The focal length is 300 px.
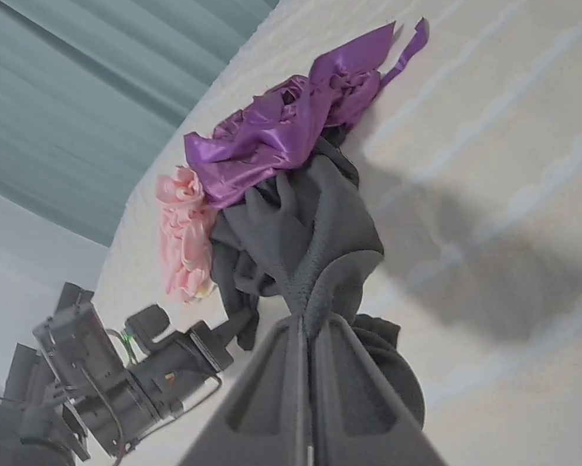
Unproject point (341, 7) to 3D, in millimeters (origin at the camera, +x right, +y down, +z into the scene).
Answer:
(99, -429, 474)

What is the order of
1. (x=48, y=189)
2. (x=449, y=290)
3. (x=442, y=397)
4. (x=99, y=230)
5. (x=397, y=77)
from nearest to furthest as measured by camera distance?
1. (x=442, y=397)
2. (x=449, y=290)
3. (x=397, y=77)
4. (x=48, y=189)
5. (x=99, y=230)

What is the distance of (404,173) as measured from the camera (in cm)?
25.4

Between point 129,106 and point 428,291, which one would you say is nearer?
point 428,291

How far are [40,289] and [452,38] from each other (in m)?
3.25

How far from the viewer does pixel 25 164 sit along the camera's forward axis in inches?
73.49

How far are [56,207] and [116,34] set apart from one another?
1.73 meters

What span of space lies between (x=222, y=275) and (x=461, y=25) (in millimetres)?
392

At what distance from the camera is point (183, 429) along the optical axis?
379 millimetres

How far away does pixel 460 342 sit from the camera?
17.5cm

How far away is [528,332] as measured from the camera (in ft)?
0.47

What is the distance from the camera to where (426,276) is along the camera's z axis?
210 millimetres

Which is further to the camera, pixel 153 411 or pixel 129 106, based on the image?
pixel 129 106

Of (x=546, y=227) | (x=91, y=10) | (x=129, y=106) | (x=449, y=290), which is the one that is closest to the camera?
(x=546, y=227)

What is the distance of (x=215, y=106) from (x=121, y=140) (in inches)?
48.63

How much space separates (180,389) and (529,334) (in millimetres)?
281

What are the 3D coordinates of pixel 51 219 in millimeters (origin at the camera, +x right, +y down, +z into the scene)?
(-2179, -18, 2372)

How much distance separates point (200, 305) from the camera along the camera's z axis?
46.7 cm

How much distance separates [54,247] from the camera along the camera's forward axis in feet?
7.77

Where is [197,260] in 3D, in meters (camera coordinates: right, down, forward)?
(-0.123, 0.039, 0.402)

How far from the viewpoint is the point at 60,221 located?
2400 mm

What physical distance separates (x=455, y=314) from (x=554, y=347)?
0.212 ft

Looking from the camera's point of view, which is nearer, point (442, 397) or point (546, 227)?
point (546, 227)
